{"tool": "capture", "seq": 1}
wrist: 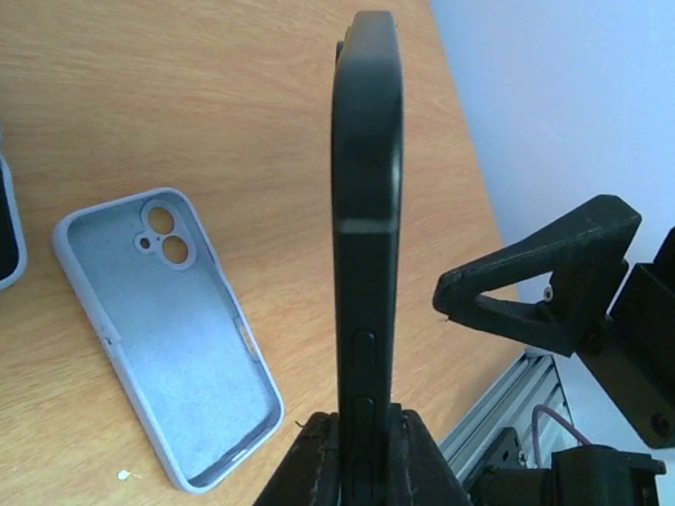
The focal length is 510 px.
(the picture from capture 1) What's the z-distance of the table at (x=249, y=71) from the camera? Approx. 371 millimeters.
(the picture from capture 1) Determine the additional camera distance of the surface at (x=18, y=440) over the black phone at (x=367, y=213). Approx. 154 millimeters.
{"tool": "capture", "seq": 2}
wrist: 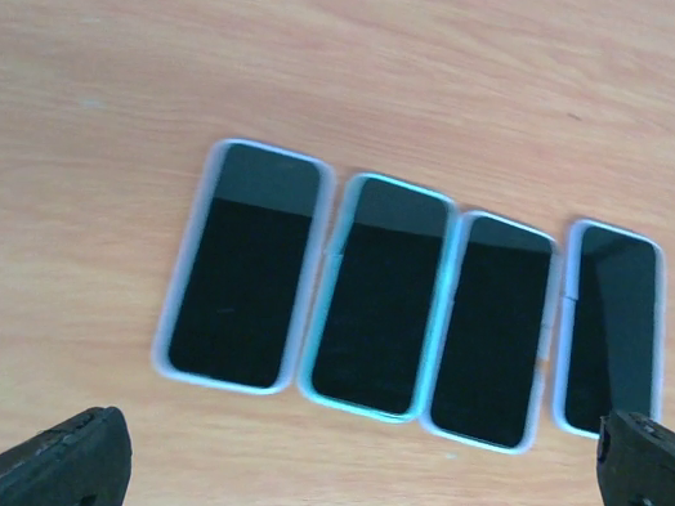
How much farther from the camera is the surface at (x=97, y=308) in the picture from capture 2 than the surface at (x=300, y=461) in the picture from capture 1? 222 millimeters.
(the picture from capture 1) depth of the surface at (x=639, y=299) Approx. 189 millimeters.
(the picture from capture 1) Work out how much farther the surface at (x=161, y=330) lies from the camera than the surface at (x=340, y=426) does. Approx. 190 millimeters.
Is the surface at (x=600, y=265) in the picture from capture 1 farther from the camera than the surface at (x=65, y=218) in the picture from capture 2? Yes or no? No.
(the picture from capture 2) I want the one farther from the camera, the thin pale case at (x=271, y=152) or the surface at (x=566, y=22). The surface at (x=566, y=22).
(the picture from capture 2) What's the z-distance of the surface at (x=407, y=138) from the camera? Approx. 361 millimeters.
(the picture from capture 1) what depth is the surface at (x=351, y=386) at Approx. 69 millimeters.
